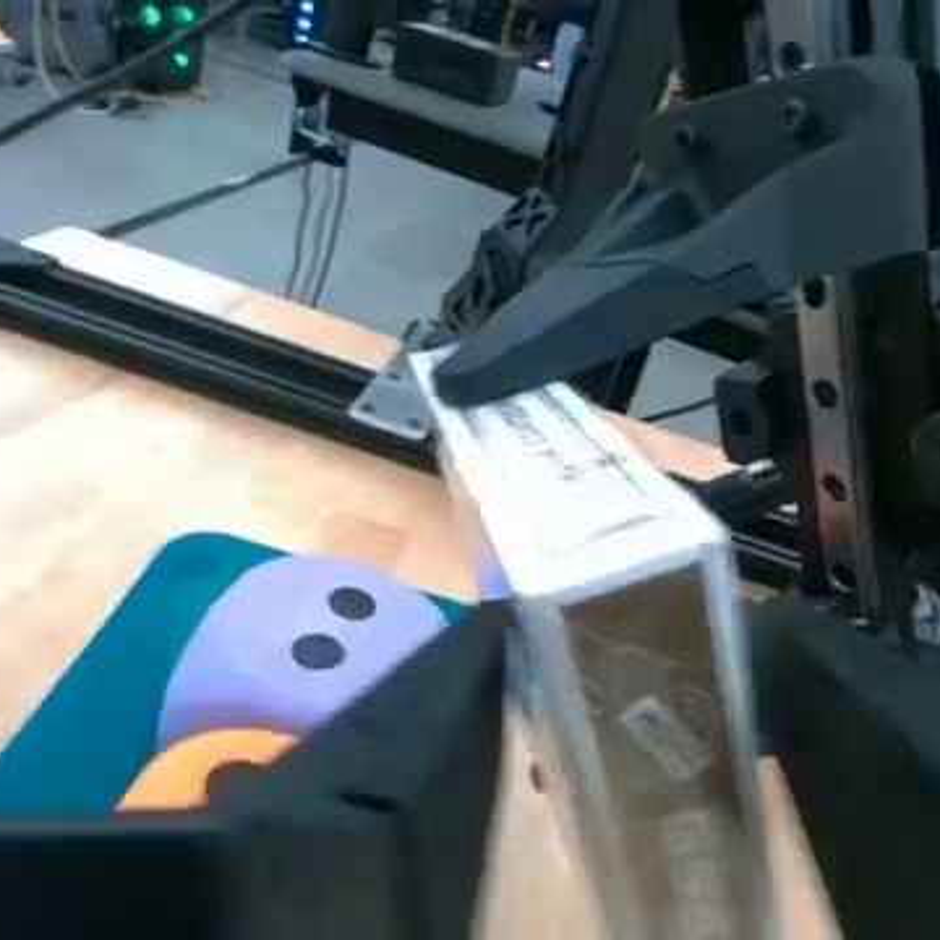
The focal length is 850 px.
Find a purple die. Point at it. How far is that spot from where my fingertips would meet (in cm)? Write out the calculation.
Where the fingertips would meet: at (628, 626), depth ≈ 11.0 cm
Purple die: at (314, 625), depth ≈ 27.9 cm
Ahead = object depth - fingertip depth = 27.9 - 11.0 = 16.9 cm
Right of the fingertips ≈ -8.8 cm
Down from the fingertips ≈ 2.9 cm
Straight-line distance = sqrt(ahead^2 + right^2 + down^2) = sqrt(16.9^2 + (-8.8)^2 + 2.9^2) = 19.3 cm
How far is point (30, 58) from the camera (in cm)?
375.5
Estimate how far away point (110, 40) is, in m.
4.061
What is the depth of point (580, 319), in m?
0.123
